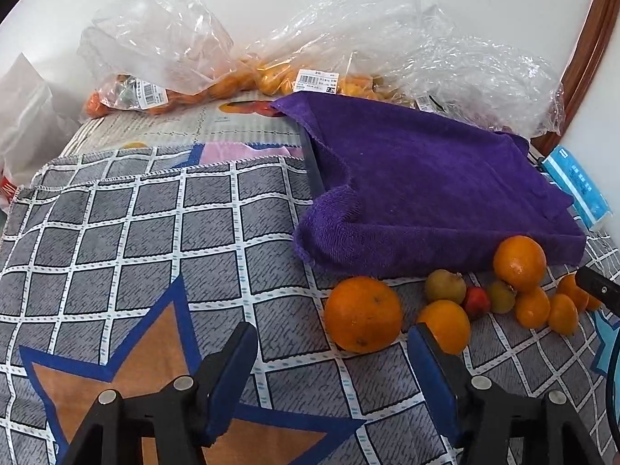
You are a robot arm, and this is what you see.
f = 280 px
**Would you say the blue tissue pack is farther from the viewer than the large orange at pixel [362, 316], or closer to the viewer?**
farther

**Is the large orange at pixel [362, 316] narrow enough to go between the gripper's fingers at their full opening of 1 inch? Reply YES or NO.**
NO

**Left or right: which way does the blue tissue pack travel to reach the large orange at pixel [362, 316] in this shot?**
left

**Which way in the image, up or down, should the robot move the purple towel at pixel [425, 192] to put it at the large orange at pixel [362, 316]?**
down

**With the camera as the reference point, is the purple towel at pixel [425, 192] farther or closer than the large orange at pixel [362, 316]?**
farther

